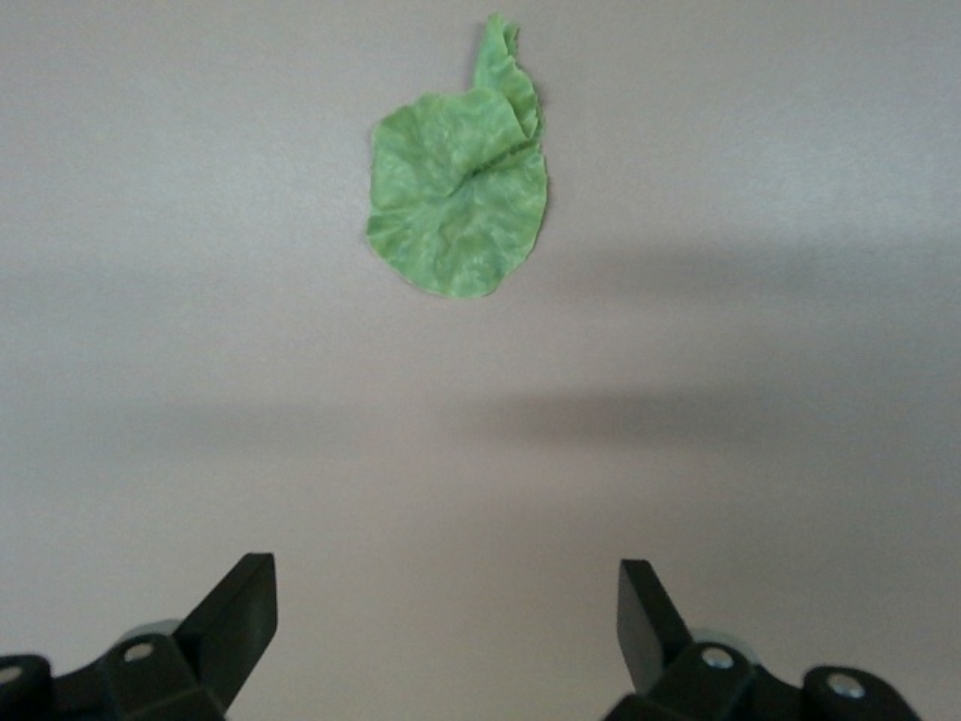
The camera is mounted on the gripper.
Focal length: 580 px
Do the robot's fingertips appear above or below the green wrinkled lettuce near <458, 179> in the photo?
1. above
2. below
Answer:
2
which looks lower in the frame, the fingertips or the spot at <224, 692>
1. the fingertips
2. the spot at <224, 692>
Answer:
2
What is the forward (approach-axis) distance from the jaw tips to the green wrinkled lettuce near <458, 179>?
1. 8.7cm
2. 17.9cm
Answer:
2
